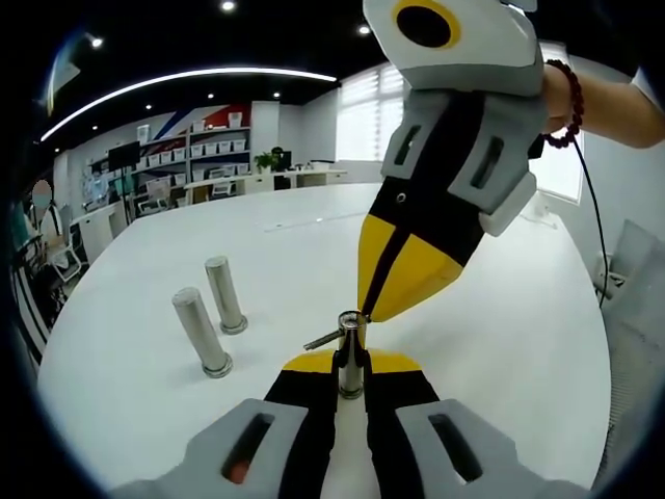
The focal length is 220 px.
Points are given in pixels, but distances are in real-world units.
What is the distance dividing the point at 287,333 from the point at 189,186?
10.151 ft

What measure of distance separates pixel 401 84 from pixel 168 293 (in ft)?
11.973

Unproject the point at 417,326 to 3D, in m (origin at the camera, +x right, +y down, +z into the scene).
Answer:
(0.064, 0.066, 0.181)

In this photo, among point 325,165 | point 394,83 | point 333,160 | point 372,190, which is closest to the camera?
point 372,190

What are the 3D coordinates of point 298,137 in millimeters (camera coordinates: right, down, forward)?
(-1233, -3013, 5081)

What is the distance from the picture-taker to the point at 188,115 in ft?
11.224

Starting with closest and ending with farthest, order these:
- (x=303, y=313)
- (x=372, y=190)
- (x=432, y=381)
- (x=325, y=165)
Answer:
(x=432, y=381) < (x=303, y=313) < (x=372, y=190) < (x=325, y=165)

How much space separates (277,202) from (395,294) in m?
0.708

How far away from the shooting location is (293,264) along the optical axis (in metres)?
0.289

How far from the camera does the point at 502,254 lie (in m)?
0.340

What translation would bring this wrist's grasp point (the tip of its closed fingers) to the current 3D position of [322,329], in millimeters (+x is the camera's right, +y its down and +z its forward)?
(-23, 6, 63)

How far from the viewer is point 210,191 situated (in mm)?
3982

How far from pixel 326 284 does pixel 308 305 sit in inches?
1.71

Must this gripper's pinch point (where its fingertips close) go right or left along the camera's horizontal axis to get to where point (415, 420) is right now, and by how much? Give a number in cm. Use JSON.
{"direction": "right", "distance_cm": 1.7}

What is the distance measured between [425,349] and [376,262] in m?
0.103

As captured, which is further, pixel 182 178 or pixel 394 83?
pixel 182 178

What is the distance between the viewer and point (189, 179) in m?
3.817

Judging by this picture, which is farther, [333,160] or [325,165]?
[333,160]

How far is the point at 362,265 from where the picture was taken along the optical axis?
10.7 centimetres

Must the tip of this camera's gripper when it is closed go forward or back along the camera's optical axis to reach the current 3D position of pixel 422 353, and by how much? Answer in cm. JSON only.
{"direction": "forward", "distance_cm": 3.6}

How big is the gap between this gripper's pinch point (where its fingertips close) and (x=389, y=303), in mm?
46

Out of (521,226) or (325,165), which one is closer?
(521,226)

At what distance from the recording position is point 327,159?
14.676ft

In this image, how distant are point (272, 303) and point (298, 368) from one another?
139 millimetres

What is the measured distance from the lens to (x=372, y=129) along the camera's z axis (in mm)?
3266

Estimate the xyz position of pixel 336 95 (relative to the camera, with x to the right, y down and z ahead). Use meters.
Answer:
(-0.207, -3.350, 3.775)

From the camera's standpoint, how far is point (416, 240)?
0.281 ft
